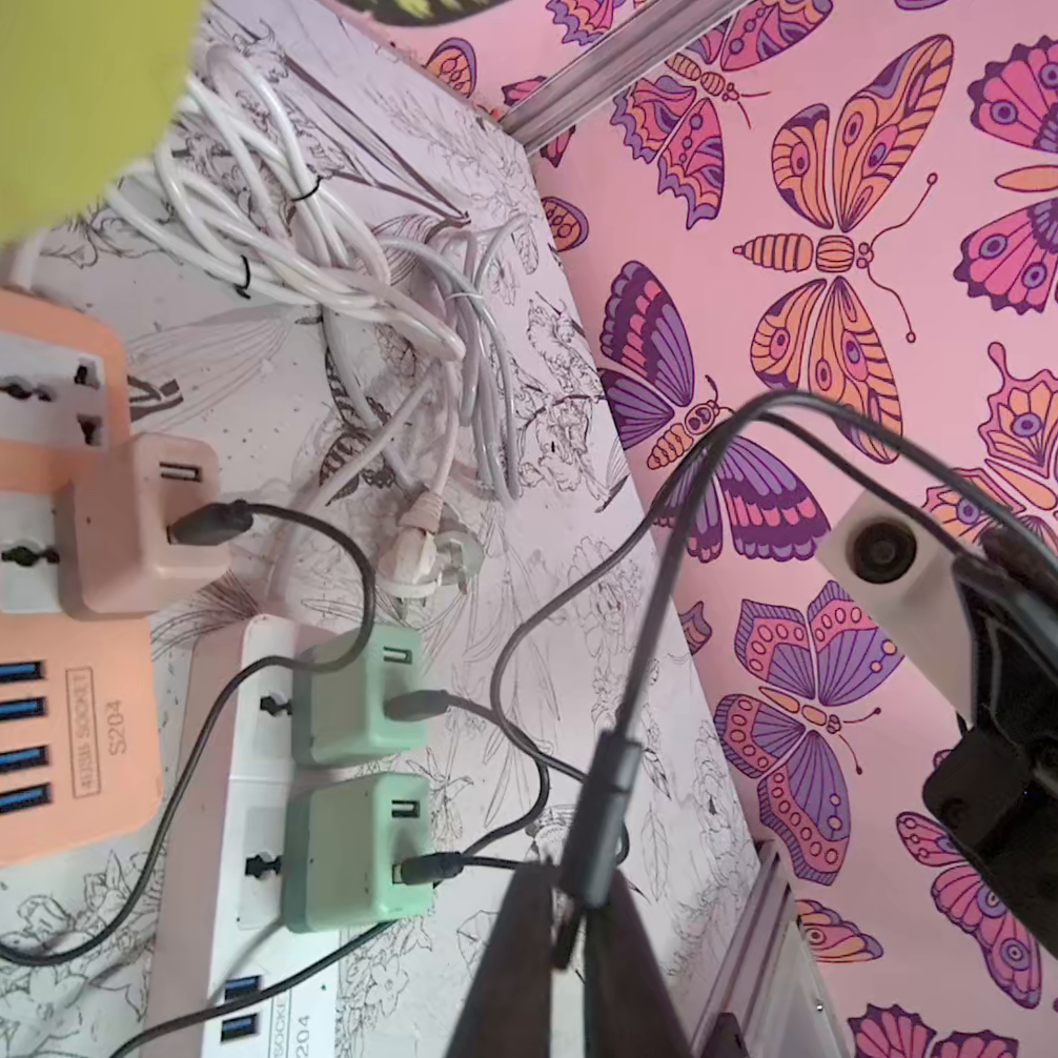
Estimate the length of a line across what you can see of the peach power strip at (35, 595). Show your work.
Physical size ≈ 15.7 cm
Edge pixels: (30, 298), (40, 856)
Size in the image = √((40 - 30)² + (856 - 298)²) = 558 px
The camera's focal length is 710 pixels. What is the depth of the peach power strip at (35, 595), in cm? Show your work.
Depth = focal length · physical size / size in the image = 710 · 15.7 / 558 = 20.0 cm
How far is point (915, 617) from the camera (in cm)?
22.5
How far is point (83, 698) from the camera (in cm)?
20.6
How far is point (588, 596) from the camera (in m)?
0.549
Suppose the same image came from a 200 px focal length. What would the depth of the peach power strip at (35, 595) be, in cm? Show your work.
Depth = focal length · physical size / size in the image = 200 · 15.7 / 558 = 5.6 cm
